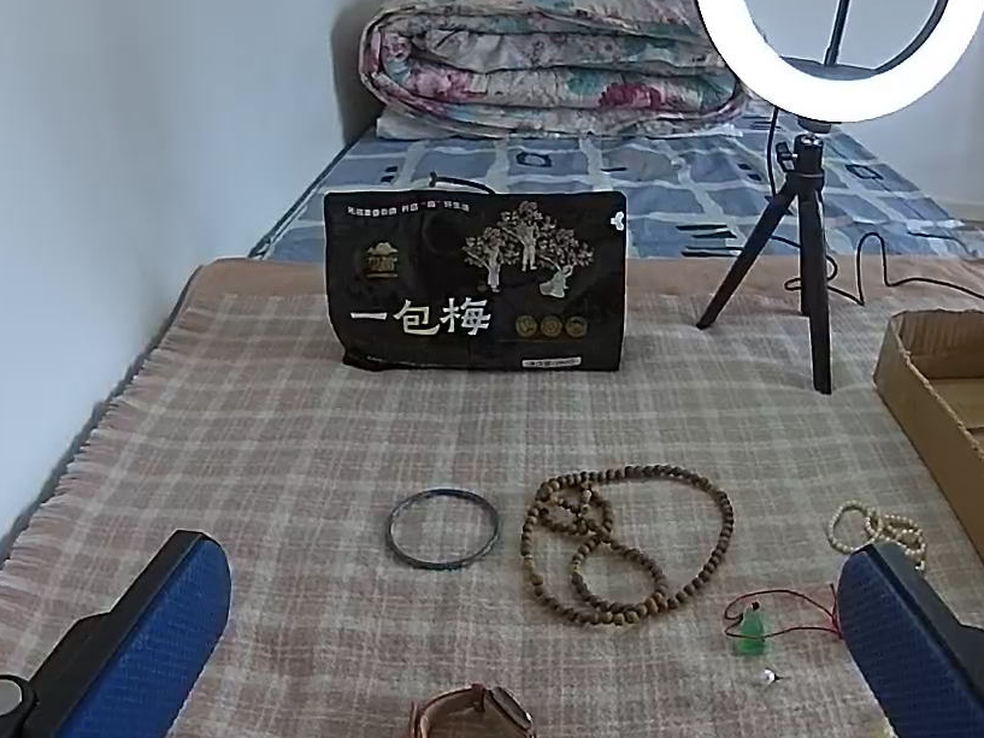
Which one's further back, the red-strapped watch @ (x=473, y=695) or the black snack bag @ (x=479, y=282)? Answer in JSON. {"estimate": "black snack bag"}
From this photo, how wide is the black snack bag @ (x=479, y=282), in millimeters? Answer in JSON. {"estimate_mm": 140}
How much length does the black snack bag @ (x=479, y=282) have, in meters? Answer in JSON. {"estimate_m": 0.233}
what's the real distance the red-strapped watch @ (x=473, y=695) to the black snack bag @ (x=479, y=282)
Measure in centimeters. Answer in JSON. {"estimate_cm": 33.1}
